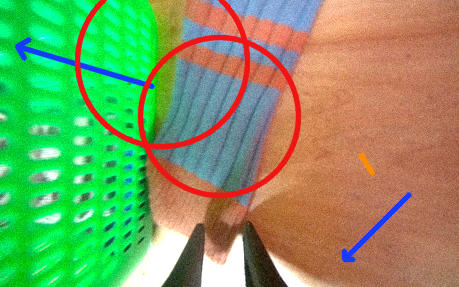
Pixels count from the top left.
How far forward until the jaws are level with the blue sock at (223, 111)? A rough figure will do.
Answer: 31 millimeters
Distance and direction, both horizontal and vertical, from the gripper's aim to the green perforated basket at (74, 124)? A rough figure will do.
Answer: left 65 millimeters, up 63 millimeters
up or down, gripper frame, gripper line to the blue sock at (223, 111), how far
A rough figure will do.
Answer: up 59 millimeters
